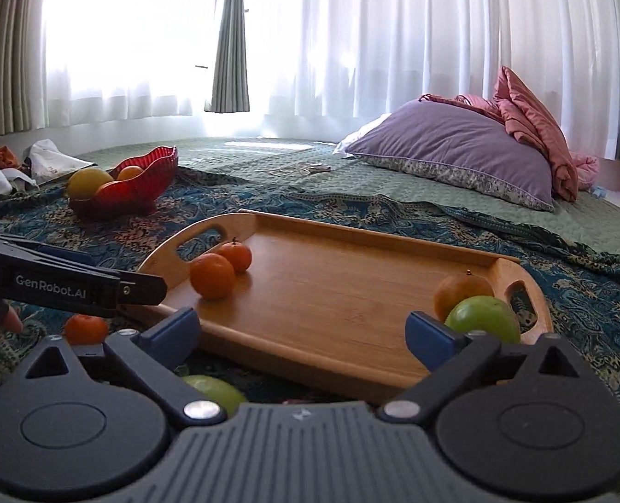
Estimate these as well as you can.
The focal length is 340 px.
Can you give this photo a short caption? A robot gripper reaches toward a wooden tray of fruit in a bright, curtained room.
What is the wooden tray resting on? A dark patterned cloth
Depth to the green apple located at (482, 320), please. roughly 0.20 m
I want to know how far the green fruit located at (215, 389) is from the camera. roughly 0.15 m
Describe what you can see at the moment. I see my black gripper in front of a wooden tray with some fruit on it, on a dark patterned cloth, with a red bowl of fruit, a purple pillow and pale curtains behind.
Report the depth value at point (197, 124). roughly 1.72 m
